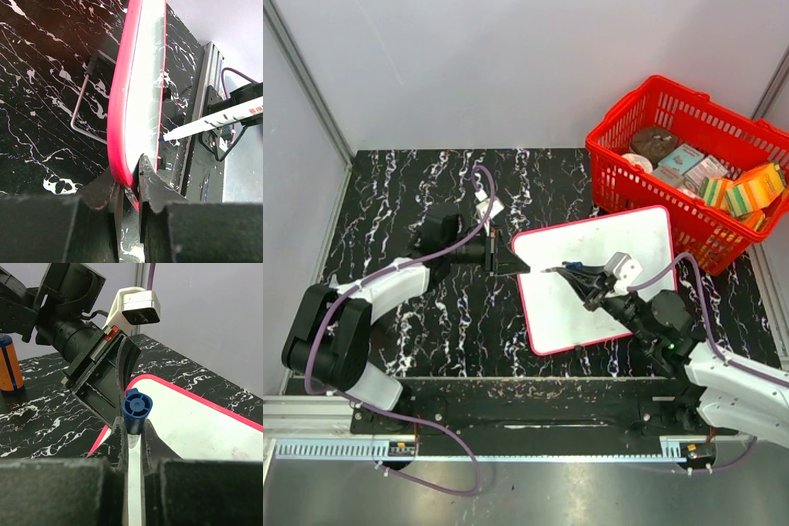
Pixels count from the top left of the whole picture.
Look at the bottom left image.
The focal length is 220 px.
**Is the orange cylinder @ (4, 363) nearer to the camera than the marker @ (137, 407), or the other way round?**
the marker

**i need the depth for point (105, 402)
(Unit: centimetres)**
27 cm

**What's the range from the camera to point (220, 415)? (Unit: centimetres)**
23 cm

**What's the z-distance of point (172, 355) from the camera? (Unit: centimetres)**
80 cm

